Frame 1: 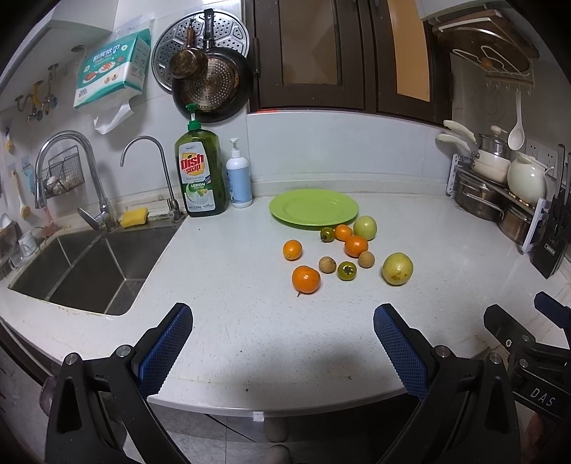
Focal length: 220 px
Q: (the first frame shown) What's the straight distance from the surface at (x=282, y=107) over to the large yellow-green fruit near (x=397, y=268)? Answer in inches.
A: 22.2 in
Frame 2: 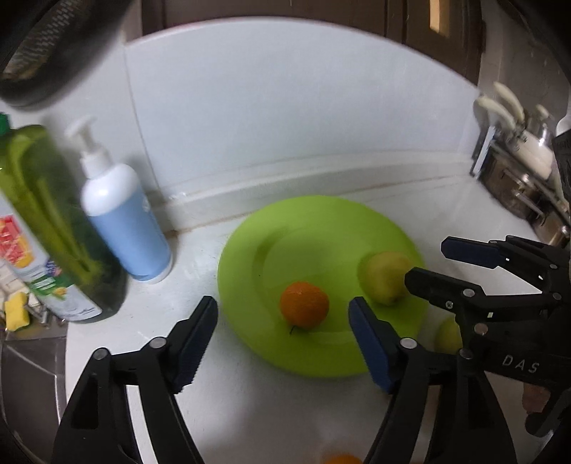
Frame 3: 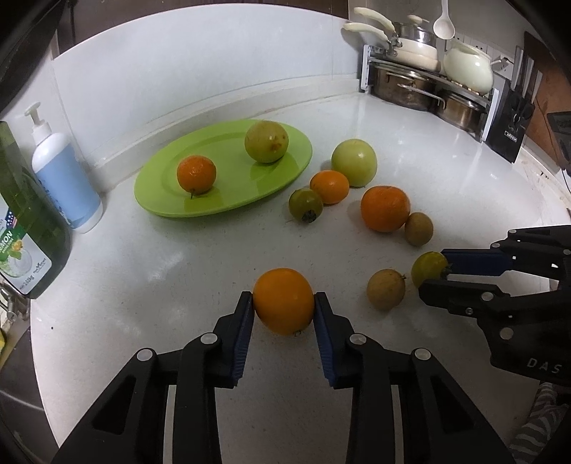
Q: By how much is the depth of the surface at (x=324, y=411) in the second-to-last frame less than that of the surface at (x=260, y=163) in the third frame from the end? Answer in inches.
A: 18.7 in
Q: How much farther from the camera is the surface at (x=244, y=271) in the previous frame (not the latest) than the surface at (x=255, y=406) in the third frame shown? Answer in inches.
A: 4.5 in
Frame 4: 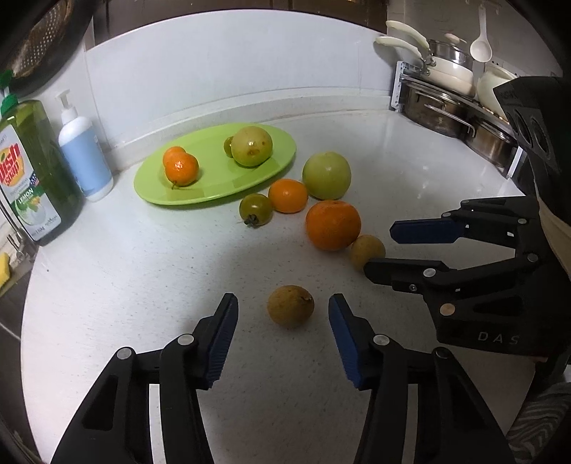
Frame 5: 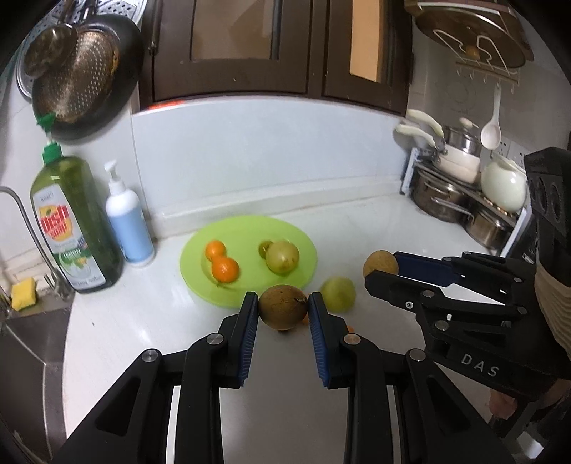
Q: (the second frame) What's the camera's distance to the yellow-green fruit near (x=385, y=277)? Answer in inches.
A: 6.8 in
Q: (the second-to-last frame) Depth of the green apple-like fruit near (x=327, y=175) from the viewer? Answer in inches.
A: 7.6 in
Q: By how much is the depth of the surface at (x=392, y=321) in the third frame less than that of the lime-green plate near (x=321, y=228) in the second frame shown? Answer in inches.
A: 5.5 in
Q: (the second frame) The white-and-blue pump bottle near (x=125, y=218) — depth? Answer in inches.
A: 5.9 in
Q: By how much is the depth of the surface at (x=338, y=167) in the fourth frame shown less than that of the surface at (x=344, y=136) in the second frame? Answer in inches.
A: 3.2 in
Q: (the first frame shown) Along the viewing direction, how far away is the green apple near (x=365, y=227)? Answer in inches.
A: 16.1 in
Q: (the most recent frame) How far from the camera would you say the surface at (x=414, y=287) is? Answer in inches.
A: 4.4 in
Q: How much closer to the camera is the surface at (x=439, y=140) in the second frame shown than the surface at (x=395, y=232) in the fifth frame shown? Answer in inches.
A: 5.1 in
